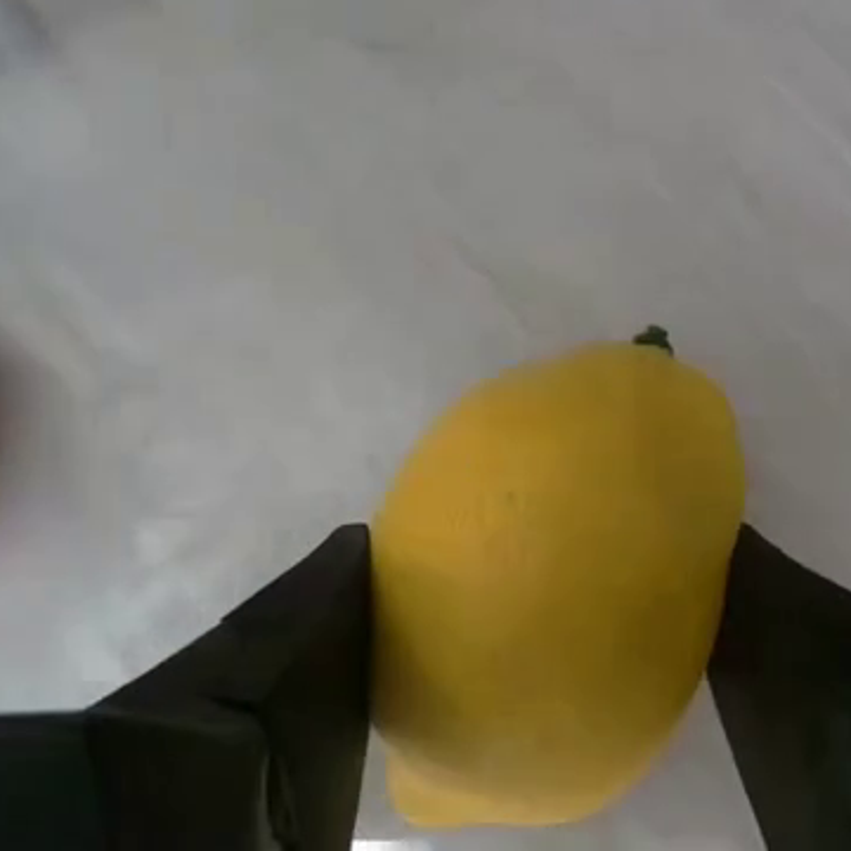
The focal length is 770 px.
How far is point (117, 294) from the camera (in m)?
0.160
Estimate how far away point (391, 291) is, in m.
0.159
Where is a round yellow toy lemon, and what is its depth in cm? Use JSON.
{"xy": [559, 523], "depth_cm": 8.3}
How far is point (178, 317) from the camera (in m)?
0.159
